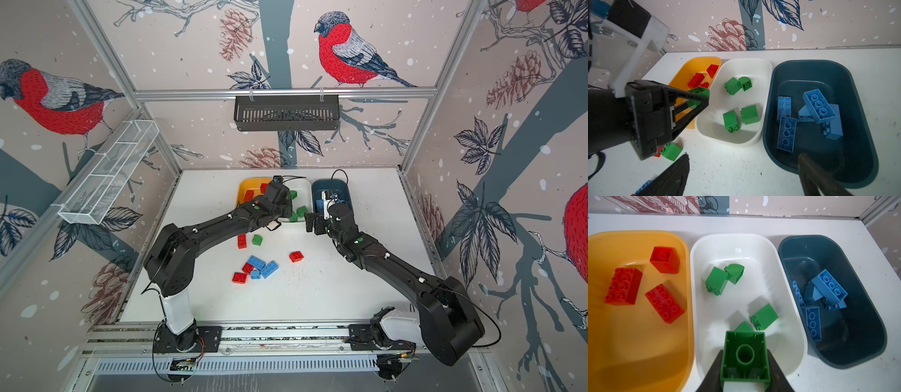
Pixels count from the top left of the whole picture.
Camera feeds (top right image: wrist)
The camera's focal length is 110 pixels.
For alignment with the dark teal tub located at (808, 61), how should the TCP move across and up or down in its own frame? right: 16.8 centimeters; up: 3.4 centimeters
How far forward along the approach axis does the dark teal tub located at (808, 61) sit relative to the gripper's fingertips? about 22.5 centimeters
